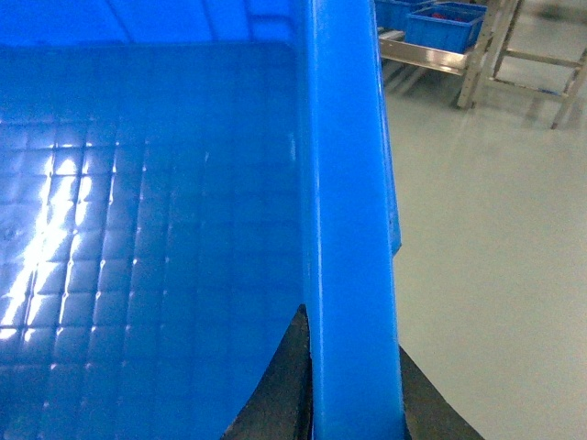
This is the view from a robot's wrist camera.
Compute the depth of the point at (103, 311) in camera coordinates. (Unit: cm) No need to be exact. It's 23 cm away.
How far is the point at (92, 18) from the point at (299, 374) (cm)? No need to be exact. About 32 cm, straight-line.
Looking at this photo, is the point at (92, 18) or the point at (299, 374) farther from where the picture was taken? I think the point at (92, 18).
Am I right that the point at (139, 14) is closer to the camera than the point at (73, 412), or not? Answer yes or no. no
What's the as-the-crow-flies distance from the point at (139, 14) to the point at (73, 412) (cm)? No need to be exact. Somewhere around 27 cm.
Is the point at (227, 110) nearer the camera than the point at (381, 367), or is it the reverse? the point at (381, 367)
